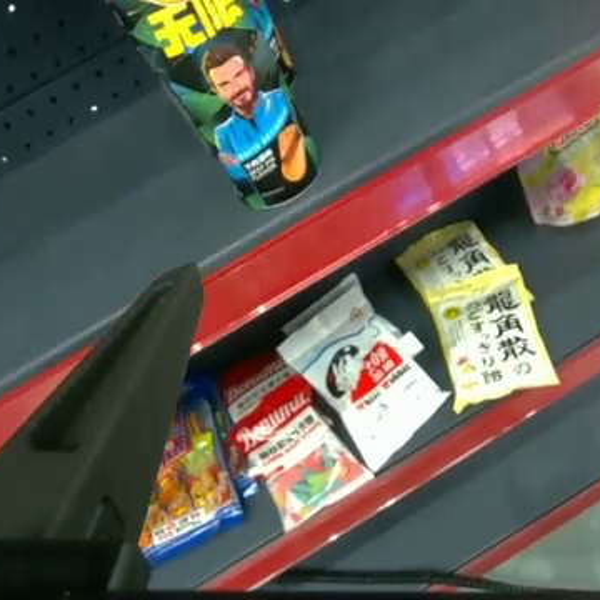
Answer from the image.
In this photo, of the red snack bag @ 312,472 and the can @ 207,40, the more distant one is the red snack bag.
The breadth of the red snack bag @ 312,472 is about one hundred five millimetres.
The red snack bag @ 312,472 and the can @ 207,40 are five hundred thirty-seven millimetres apart.
The physical length of the red snack bag @ 312,472 comes to roughly one hundred sixty-five millimetres.
